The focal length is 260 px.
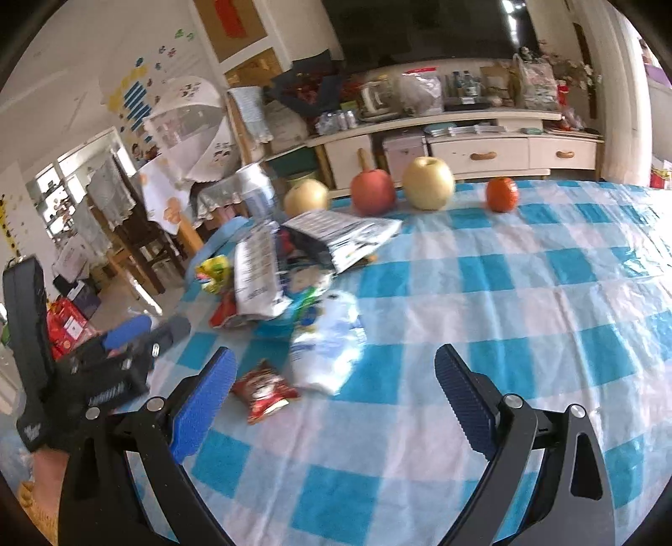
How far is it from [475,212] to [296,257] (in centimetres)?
25.8

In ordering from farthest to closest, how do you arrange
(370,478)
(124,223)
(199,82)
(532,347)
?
(124,223) → (199,82) → (532,347) → (370,478)

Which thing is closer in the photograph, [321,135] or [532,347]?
[532,347]

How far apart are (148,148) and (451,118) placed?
2.53 metres

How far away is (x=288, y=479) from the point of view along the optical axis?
0.15 m

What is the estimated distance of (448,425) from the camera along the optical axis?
0.15 meters

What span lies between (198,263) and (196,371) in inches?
11.01

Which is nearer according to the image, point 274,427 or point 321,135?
point 274,427

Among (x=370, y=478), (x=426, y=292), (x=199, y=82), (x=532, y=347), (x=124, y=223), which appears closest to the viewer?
(x=370, y=478)

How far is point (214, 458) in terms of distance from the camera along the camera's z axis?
171mm

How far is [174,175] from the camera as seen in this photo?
1.06m

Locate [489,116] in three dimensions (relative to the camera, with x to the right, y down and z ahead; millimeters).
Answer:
(765, -817, 953)

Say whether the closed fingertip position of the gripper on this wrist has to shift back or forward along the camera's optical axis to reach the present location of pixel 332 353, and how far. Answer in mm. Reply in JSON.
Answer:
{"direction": "forward", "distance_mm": 76}

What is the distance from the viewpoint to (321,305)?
0.24 meters

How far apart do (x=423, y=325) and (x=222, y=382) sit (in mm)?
180

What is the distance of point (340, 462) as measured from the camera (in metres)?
0.15

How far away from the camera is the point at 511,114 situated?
2.948 ft

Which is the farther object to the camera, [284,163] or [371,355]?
[284,163]

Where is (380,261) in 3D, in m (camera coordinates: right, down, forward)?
(0.051, -0.020, 0.309)

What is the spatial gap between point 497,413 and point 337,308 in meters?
0.18

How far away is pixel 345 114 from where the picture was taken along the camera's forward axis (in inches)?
44.34

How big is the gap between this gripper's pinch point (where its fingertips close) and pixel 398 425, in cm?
8.9

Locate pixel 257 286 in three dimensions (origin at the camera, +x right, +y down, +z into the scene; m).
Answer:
(-0.084, 0.008, 0.259)

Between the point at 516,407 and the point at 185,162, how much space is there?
1.47 meters

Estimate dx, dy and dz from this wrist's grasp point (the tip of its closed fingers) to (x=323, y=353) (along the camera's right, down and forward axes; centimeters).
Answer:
(-1.3, 2.5, 7.5)

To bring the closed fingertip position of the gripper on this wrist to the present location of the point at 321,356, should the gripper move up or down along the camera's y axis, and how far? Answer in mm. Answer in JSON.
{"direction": "down", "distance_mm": 27}

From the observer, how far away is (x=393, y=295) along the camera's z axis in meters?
0.26
